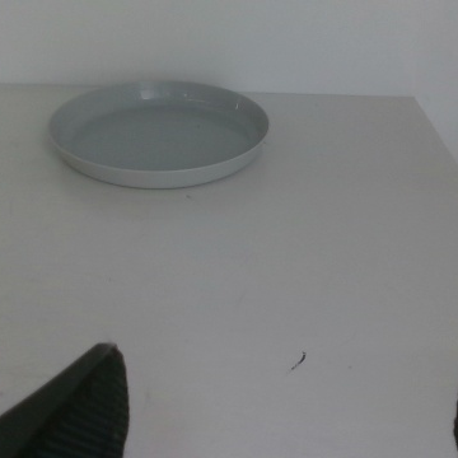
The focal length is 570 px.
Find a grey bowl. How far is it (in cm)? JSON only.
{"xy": [160, 131], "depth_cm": 52.9}
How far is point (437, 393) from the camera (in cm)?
29.4
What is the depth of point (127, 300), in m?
0.343
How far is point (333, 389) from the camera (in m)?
0.294
